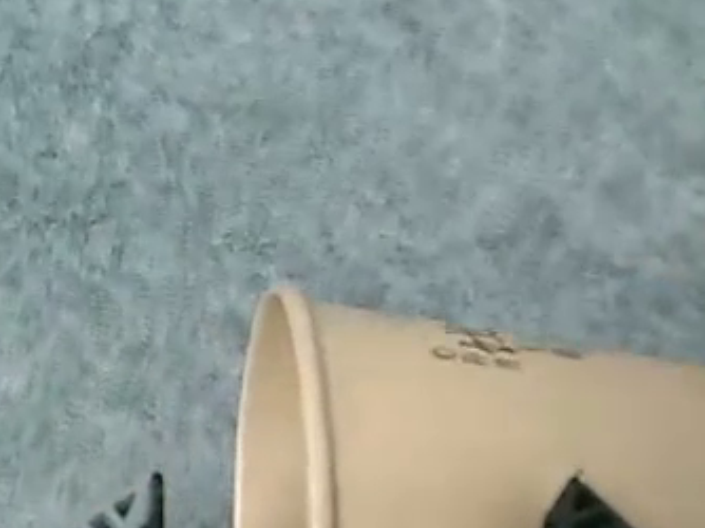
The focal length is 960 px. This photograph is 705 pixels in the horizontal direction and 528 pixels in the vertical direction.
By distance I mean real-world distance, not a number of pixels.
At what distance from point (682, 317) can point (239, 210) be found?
3.36 inches

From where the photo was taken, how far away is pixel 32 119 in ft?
0.57

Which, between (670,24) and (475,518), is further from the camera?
(670,24)

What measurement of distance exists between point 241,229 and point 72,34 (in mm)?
50

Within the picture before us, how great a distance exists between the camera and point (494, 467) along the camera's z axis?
123 millimetres

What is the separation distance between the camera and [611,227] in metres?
0.19

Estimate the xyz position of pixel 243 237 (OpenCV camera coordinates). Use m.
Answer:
(-0.020, -0.005, 0.174)

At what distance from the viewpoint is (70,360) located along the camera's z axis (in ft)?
0.53

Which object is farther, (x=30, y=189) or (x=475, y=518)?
(x=30, y=189)

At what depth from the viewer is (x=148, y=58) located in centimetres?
18.1

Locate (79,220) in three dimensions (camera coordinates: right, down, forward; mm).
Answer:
(-49, -8, 169)

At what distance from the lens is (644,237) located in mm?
192

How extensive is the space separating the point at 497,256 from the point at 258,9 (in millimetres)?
66

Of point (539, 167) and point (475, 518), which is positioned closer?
point (475, 518)

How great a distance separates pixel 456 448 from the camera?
0.12 m

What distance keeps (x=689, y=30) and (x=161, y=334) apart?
124 millimetres

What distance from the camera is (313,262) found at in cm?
17.5

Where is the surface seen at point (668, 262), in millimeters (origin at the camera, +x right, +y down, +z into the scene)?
(59, 0, 191)

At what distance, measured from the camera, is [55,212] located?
6.62 inches

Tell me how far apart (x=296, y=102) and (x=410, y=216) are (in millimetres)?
31
